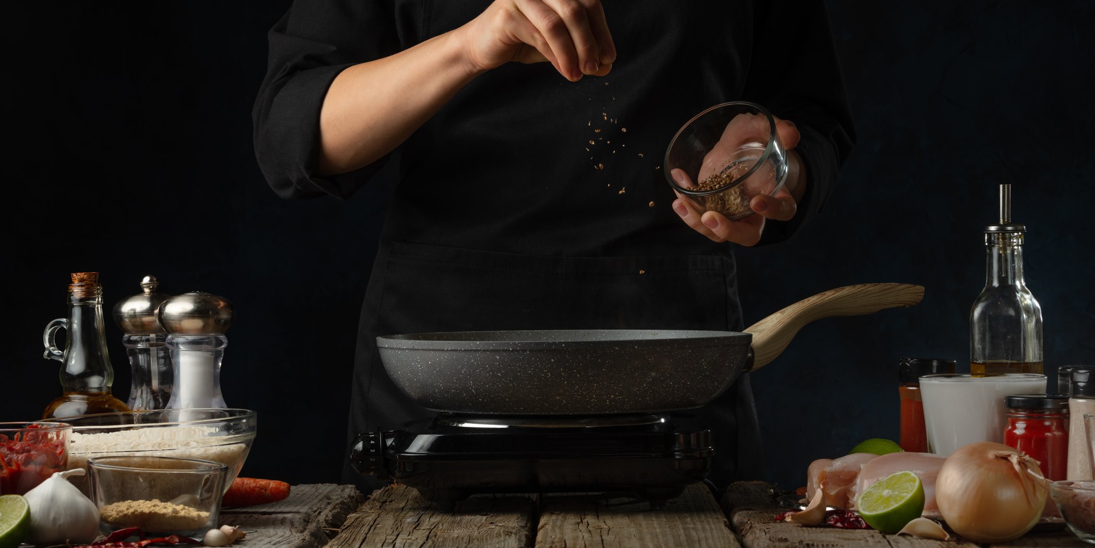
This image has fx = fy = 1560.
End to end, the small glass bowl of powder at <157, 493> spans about 0.089 metres.
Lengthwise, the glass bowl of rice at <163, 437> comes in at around 0.138 metres.
